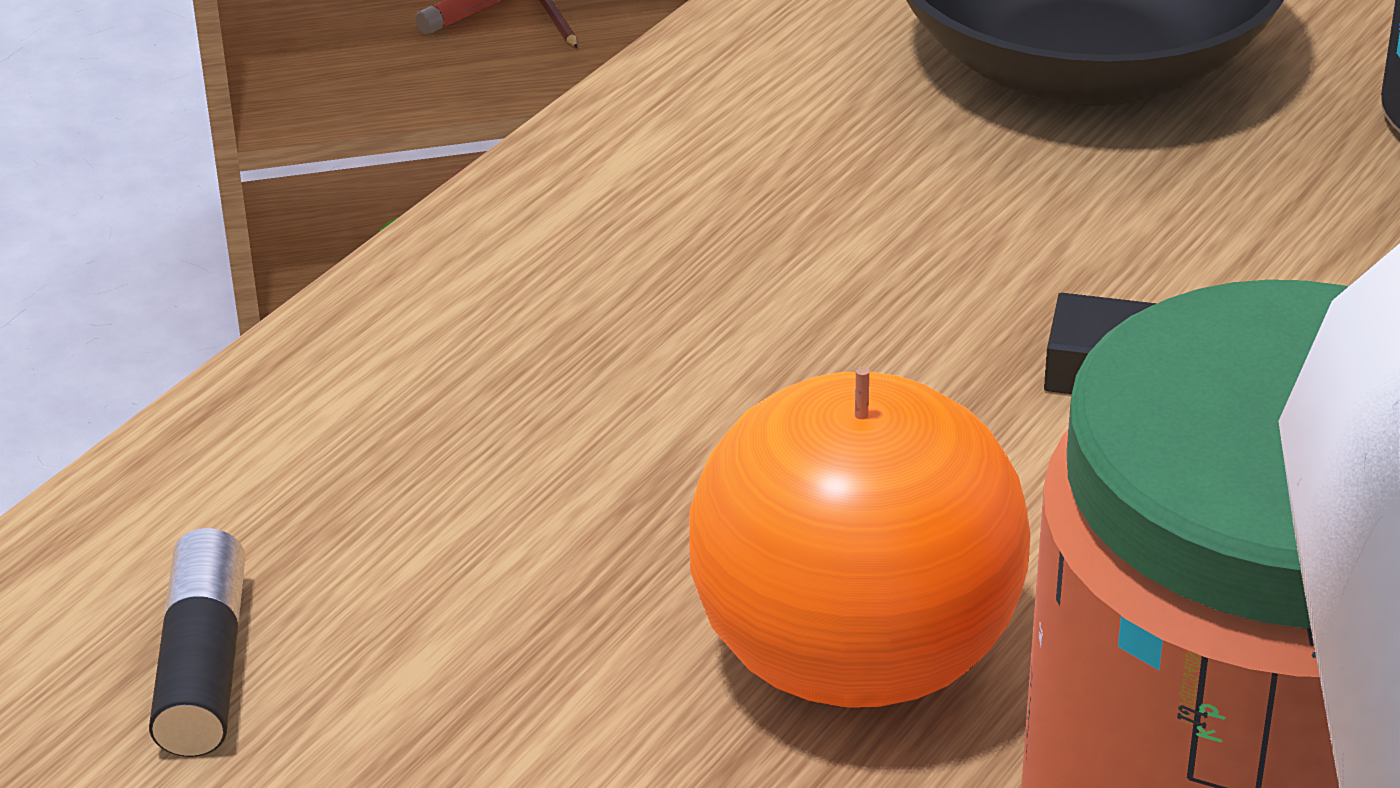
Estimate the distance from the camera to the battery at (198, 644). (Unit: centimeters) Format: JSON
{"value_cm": 53.9}
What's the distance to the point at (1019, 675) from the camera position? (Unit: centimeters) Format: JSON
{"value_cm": 55.0}
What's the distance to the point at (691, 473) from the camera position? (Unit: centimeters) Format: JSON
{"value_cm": 60.0}
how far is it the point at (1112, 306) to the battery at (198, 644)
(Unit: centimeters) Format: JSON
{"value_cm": 21.2}
